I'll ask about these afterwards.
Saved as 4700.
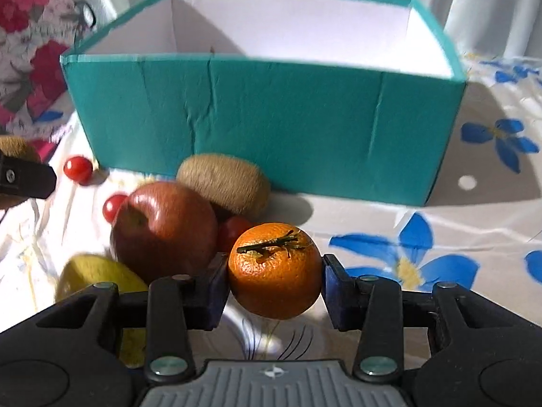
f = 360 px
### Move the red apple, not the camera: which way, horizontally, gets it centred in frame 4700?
Right.

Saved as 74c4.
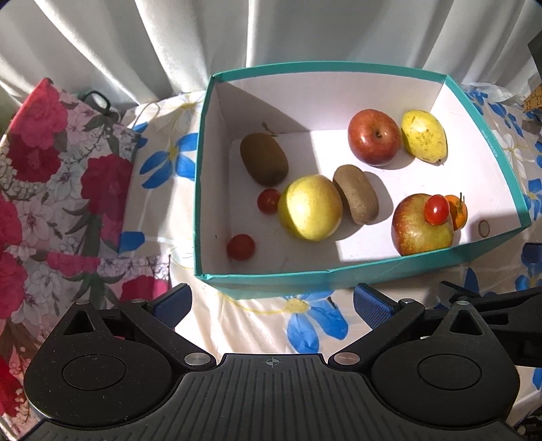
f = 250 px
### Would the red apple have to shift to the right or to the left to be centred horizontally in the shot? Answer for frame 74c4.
Left.

